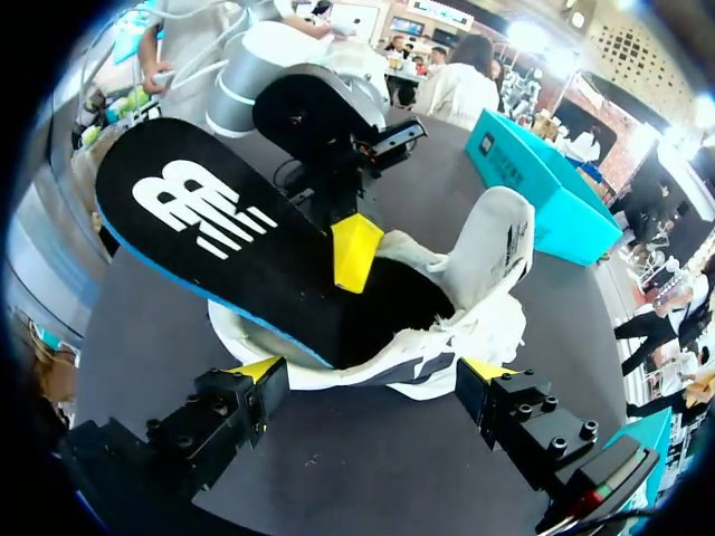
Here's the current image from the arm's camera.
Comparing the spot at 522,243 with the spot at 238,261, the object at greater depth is the spot at 522,243.
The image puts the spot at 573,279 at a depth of 36.2 centimeters.
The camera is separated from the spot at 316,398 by 18.1 centimeters.
